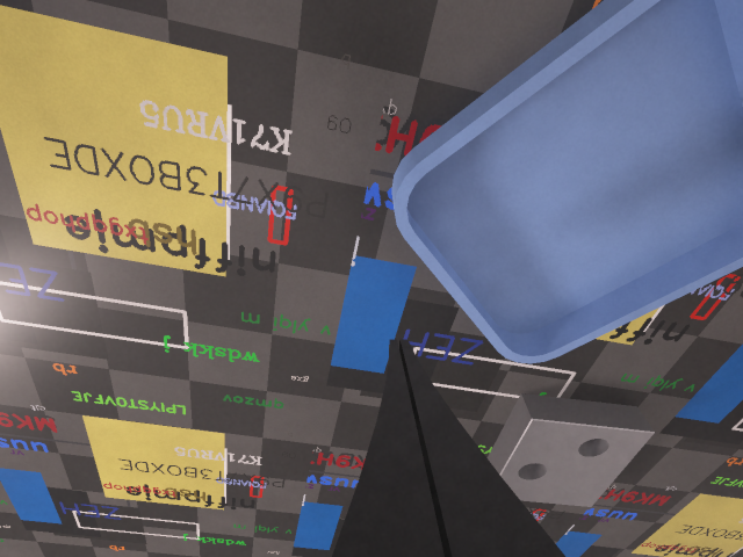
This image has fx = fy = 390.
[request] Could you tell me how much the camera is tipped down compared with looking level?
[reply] about 58 degrees
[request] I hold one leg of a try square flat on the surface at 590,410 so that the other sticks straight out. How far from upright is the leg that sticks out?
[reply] about 90 degrees
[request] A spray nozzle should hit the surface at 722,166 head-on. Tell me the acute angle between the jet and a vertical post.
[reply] about 0 degrees
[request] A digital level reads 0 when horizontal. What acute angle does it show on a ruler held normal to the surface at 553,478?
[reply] about 90 degrees
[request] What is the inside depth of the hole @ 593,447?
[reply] about 0.7 cm
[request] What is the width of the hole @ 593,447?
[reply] about 1.4 cm
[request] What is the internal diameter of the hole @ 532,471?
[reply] about 1.4 cm
